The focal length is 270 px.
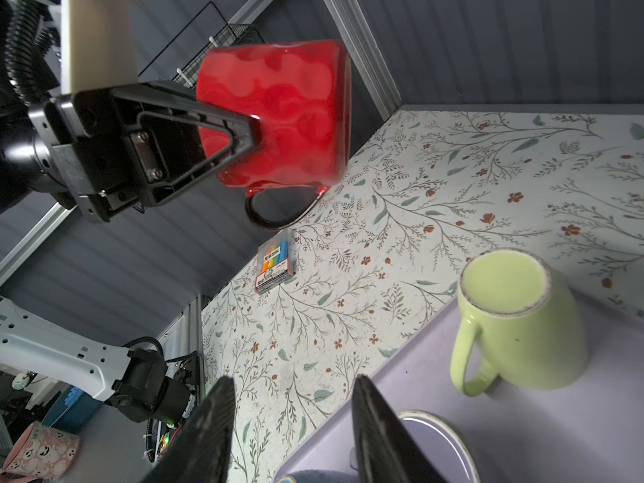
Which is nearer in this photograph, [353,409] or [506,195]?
[353,409]

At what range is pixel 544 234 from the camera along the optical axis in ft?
1.09

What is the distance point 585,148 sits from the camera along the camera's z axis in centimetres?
36.5

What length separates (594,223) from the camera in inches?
12.31

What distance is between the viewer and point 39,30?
134 mm

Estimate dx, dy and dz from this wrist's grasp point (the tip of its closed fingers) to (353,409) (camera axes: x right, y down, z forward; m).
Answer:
(0.021, 0.006, 0.002)

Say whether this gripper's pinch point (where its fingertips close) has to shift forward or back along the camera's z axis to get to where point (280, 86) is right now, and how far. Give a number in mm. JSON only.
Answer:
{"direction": "forward", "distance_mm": 48}

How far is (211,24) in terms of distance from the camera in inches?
20.63

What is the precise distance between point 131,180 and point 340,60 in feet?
0.46

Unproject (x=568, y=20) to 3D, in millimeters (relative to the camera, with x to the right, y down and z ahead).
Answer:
(311, -265, 376)

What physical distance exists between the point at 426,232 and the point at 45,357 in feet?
1.88

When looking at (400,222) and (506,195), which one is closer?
(506,195)

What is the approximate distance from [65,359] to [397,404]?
17.78 inches

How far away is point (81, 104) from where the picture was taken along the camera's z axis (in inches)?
4.79

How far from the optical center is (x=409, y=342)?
329mm

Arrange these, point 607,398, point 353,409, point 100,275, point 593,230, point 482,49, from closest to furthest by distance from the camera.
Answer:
point 353,409, point 607,398, point 593,230, point 482,49, point 100,275

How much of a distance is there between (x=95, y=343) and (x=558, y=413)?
1.849 feet

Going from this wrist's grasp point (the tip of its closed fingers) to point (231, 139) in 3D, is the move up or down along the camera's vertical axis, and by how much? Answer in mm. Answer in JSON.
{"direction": "up", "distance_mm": 102}

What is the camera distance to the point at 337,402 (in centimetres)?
34.8

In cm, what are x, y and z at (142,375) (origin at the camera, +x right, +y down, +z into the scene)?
(-29.5, 20.5, 41.8)

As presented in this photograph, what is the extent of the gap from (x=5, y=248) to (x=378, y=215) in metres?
0.79

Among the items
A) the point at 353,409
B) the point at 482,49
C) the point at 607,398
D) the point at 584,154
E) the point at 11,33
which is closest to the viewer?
the point at 353,409

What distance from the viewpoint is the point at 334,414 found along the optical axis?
0.33 m

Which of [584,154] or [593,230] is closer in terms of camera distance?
[593,230]

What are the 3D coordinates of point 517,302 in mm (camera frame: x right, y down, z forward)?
(137, 40, 209)

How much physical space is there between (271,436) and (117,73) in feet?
1.35

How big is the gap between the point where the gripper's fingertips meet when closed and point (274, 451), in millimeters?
337
